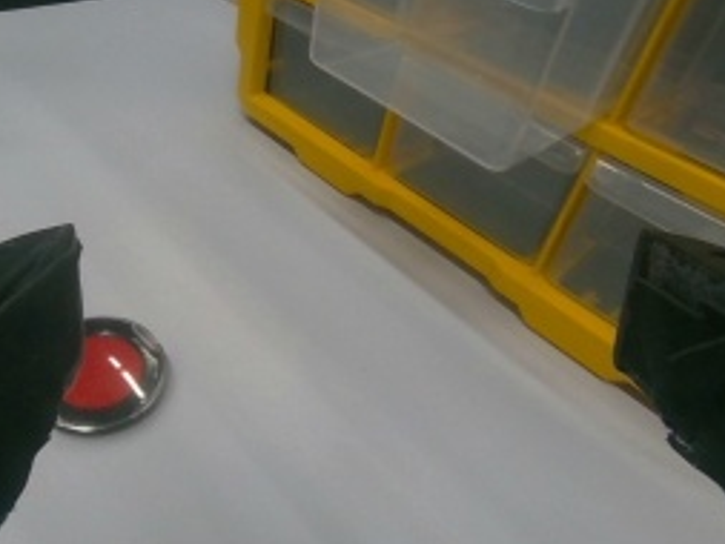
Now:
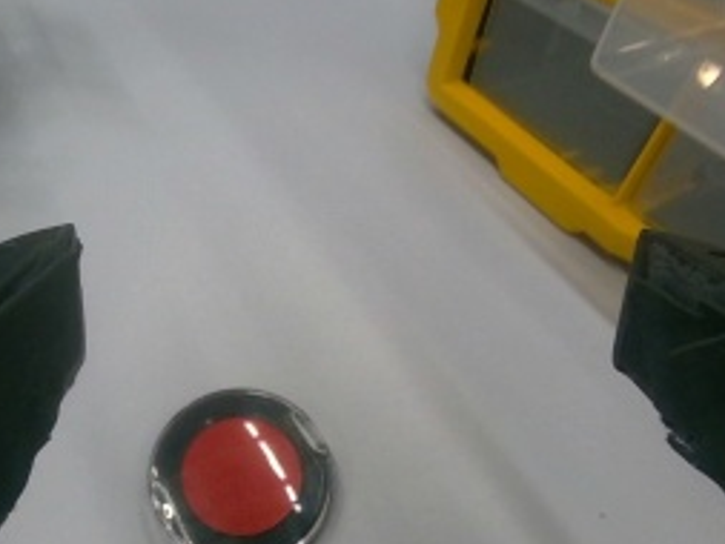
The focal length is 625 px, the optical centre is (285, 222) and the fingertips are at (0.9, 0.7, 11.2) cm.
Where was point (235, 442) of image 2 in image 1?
[90, 352]
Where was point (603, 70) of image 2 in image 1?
[321, 64]
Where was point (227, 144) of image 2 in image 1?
[75, 155]
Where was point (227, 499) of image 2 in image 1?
[86, 387]
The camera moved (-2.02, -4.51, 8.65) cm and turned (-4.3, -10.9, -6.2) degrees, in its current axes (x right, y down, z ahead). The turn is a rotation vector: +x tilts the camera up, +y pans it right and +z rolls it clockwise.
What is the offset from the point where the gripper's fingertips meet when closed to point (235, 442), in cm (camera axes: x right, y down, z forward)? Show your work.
In image 1: (90, 352)
Lens distortion: small
Without the rotation = (90, 352) rotated by (4.3, 10.9, 6.2) degrees = (206, 285)
Shift in y = 285 - 442 = -157 px
Pixels from centre = 285 - 222 = 63 px
Depth = (focal length × move down - pixels from centre × move ahead) / shift = (625 × (-4.51) - 63 × 8.65) / (-157) = (-2818.75 - 544.95) / (-157) = -3363.7 / (-157) = 21.4 cm
Right of the camera = (x - centre x) × depth / focal length = (235 - 285) × 21.4 / 625 = -1.7 cm
Down from the camera = (y - centre y) × depth / focal length = (442 - 222) × 21.4 / 625 = 7.5 cm
From the fingertips = (right, down, depth) - fingertips = (-1.7, 7.5, 21.4) - (0.9, 0.7, 11.2) = (-2.6, 6.8, 10.2) cm
If I closed now, would that point be between the fingertips? no
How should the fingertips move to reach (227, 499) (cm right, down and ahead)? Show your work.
In image 1: (86, 387)
Lens distortion: small
Without the rotation = (86, 387) rotated by (4.3, 10.9, 6.2) degrees = (200, 317)
Shift in y = 317 - 499 = -182 px
Pixels from centre = 317 - 222 = 95 px
Depth = (focal length × move down - pixels from centre × move ahead) / shift = (625 × (-4.51) - 95 × 8.65) / (-182) = (-2818.75 - 821.75) / (-182) = -3640.5 / (-182) = 20.0 cm
Right of the camera = (x - centre x) × depth / focal length = (227 - 285) × 20.0 / 625 = -1.9 cm
Down from the camera = (y - centre y) × depth / focal length = (499 - 222) × 20.0 / 625 = 8.9 cm
From the fingertips = (right, down, depth) - fingertips = (-1.9, 8.9, 20.0) - (0.9, 0.7, 11.2) = (-2.8, 8.2, 8.8) cm
If I closed now, would that point be between the fingertips? no
